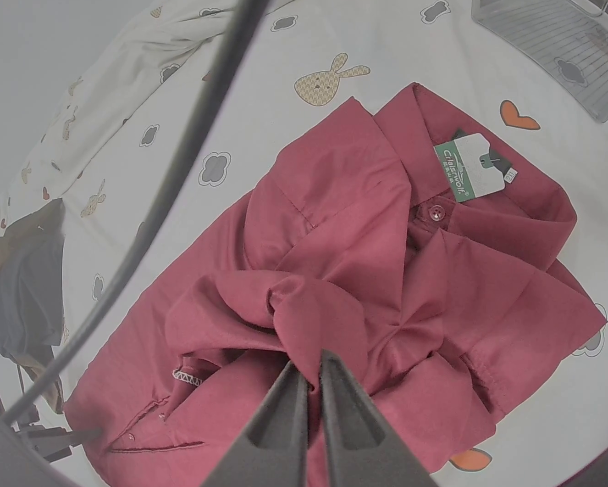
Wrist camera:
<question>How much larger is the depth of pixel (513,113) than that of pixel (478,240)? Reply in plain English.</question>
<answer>Roughly 0.025 m.</answer>
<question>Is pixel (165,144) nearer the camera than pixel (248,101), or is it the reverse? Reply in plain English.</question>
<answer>Pixel (248,101), I think.</answer>
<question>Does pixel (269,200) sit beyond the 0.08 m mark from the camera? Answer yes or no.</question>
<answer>yes</answer>
